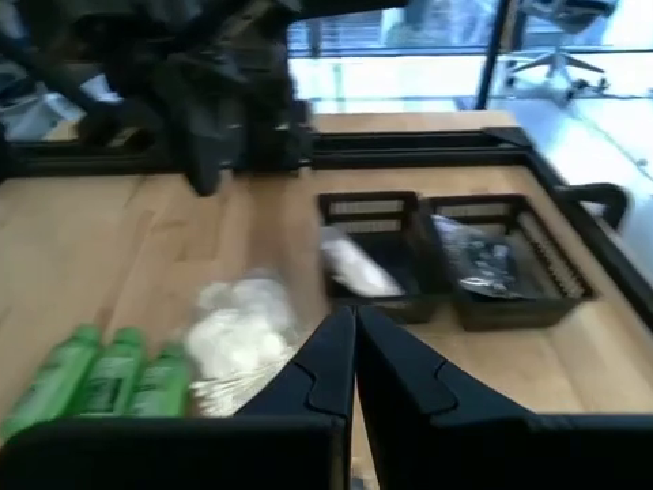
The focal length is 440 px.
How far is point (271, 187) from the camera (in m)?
0.584
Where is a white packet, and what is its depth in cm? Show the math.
Position in the image: (358, 266)
Edge pixels: (321, 240), (382, 297)
Apparent span = √((382 − 321)² + (297 − 240)²) = 83 px
Actual span ≈ 7.5 cm
Depth = focal length × actual span ÷ apparent span = 440 × 7.5 ÷ 83 = 39.8 cm
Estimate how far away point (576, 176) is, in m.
2.187
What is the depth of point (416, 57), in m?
3.403
